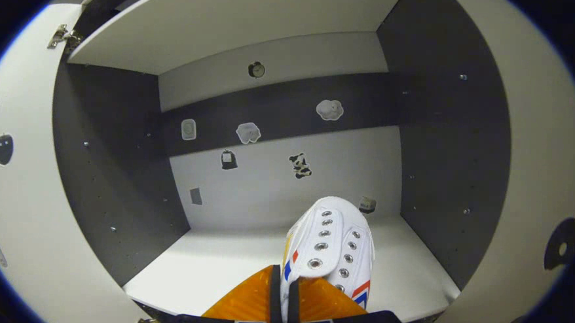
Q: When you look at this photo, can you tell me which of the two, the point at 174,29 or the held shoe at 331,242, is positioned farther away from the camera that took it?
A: point at 174,29
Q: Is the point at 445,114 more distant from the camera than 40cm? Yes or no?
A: No
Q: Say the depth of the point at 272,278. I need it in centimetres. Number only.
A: 11.3
